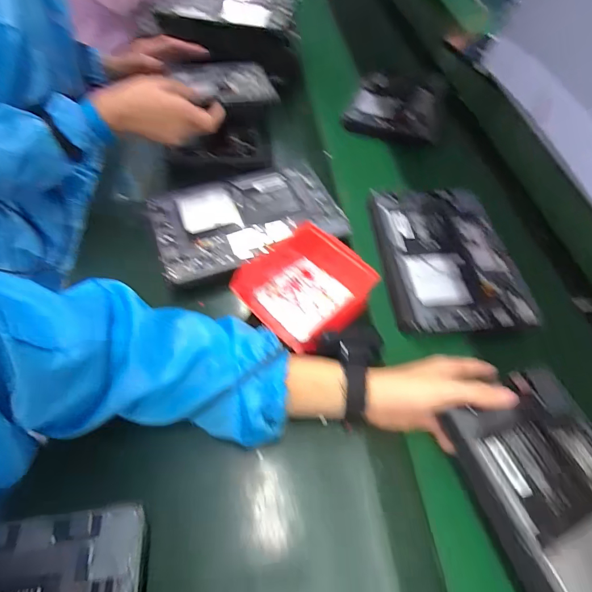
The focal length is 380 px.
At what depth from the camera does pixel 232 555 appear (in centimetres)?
50.1

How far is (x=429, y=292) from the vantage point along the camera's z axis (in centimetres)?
49.9

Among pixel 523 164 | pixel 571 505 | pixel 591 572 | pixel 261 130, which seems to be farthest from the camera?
pixel 523 164

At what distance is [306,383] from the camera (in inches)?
15.05

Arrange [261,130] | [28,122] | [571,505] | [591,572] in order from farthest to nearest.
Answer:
[261,130]
[28,122]
[571,505]
[591,572]

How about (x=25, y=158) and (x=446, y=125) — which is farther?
(x=446, y=125)

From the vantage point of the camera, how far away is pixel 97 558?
0.318m

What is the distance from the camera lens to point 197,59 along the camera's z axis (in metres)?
0.715

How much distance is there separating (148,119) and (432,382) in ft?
1.582

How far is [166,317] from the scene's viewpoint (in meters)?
0.384

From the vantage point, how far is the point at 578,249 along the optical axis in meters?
0.873

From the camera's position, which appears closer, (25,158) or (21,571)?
(21,571)

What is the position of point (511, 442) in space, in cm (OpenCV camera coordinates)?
(20.5, 14.0, 36.5)

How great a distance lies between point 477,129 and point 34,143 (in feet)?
2.670

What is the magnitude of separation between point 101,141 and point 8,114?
0.361ft

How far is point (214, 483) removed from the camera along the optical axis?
53.0 centimetres

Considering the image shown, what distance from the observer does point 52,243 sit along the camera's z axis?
0.719m

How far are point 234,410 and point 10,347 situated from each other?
0.190 metres

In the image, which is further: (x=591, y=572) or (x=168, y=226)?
(x=168, y=226)

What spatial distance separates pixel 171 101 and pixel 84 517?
19.03 inches

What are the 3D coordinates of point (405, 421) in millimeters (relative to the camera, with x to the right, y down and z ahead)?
(110, 126, 385)

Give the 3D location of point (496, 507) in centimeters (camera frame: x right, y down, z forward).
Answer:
(17.5, 18.5, 33.4)

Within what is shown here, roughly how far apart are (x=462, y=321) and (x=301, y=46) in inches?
28.07
